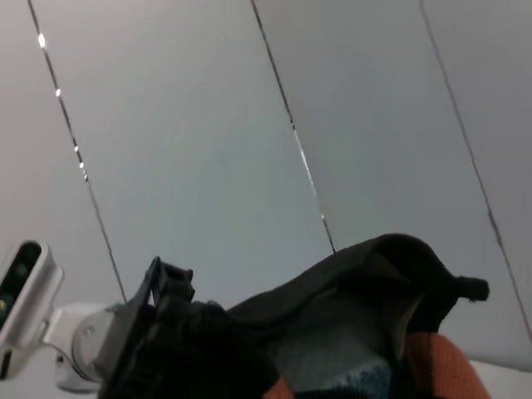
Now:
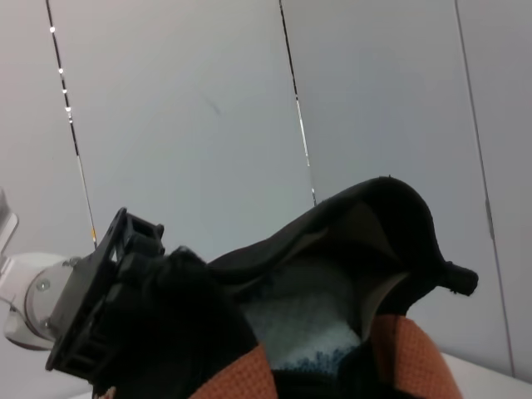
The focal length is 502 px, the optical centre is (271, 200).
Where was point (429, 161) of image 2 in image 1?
[429, 177]
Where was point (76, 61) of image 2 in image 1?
[84, 118]
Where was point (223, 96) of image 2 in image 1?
[225, 136]
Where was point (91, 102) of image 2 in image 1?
[101, 157]
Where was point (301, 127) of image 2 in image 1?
[302, 156]
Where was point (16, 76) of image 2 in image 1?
[29, 141]
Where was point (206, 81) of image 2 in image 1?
[208, 123]
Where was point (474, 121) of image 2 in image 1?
[466, 136]
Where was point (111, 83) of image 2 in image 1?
[119, 137]
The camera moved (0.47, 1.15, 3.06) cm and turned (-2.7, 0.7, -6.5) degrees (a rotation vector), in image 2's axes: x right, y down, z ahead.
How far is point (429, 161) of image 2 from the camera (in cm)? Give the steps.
Match in image 1: (429, 177)
Lens distortion: small
Without the rotation = (429, 177) rotated by (2.7, -0.7, 6.5) degrees = (426, 171)
Shift in y = 171 - 161 = 10 px
Pixels from centre = 171 - 200 = -29 px
Depth = (focal length × move down - pixels from centre × move ahead) / shift = (502 × 1.15 - (-29) × 3.06) / 10 = (577.3 - (-88.74)) / 10 = 666.04 / 10 = 66.6 cm
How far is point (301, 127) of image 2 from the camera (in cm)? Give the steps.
Match in image 1: (302, 156)
Lens distortion: small
Without the rotation = (302, 156) rotated by (2.7, -0.7, 6.5) degrees = (302, 136)
Shift in y = 136 - 127 = 9 px, too small to triangulate
Estimated depth ≈ 94.2 cm
